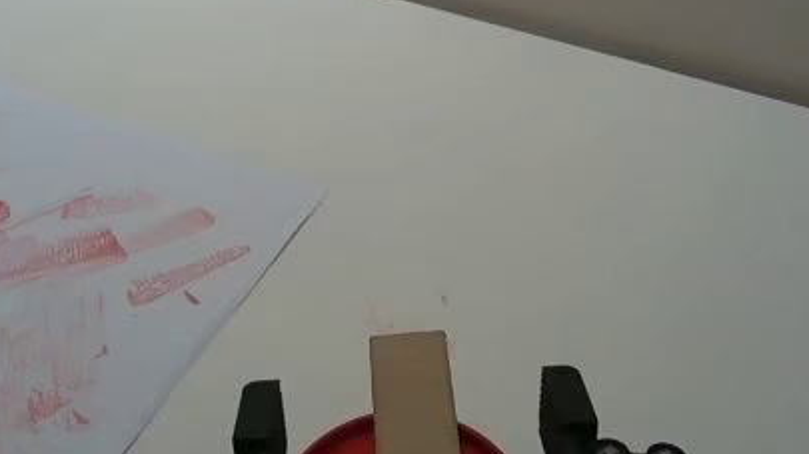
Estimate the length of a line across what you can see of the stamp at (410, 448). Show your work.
Physical size ≈ 1.6 cm
Edges: (376, 452), (459, 444)
Size in pixels = sqrt((459 - 376)^2 + (452 - 444)^2) = 83 px
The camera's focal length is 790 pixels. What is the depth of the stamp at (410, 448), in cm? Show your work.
Depth = focal length * physical size / size in pixels = 790 * 1.6 / 83 = 15.2 cm
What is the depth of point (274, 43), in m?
0.371
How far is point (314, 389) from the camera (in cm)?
23.6
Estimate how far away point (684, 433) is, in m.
0.228
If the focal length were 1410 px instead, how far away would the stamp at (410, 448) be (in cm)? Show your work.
Depth = focal length * physical size / size in pixels = 1410 * 1.6 / 83 = 27.2 cm
